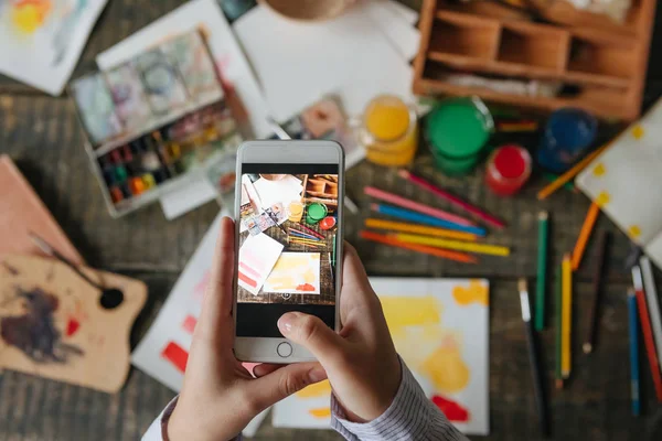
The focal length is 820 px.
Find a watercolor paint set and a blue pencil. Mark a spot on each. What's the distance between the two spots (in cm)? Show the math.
Watercolor paint set: pixel (157, 122), depth: about 113.3 cm
Blue pencil: pixel (633, 353), depth: about 106.5 cm
Difference across the image: about 70.3 cm
Depth difference = 113.3 - 106.5 = 6.8 cm
Total distance = sqrt(difference across the image^2 + depth difference^2) = sqrt(70.3^2 + 6.8^2) = 70.6 cm
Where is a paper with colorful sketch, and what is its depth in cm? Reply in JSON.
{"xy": [426, 350], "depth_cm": 108.4}
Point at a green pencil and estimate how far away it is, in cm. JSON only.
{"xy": [558, 325], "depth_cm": 108.2}
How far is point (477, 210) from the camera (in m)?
1.108
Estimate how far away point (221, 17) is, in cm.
118.2
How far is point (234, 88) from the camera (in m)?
1.169
